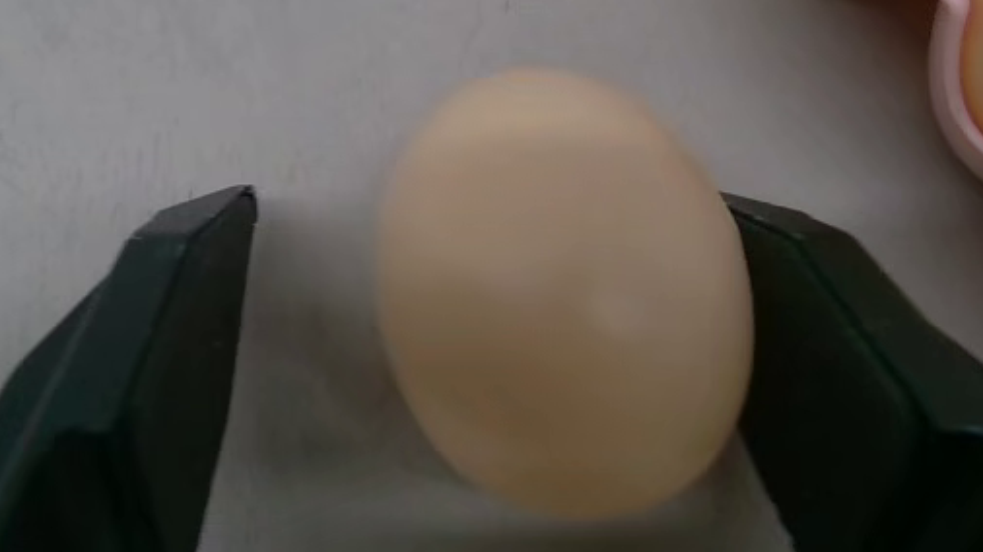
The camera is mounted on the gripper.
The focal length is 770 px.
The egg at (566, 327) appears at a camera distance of 72 millimeters.
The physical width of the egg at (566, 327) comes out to 38 millimeters.
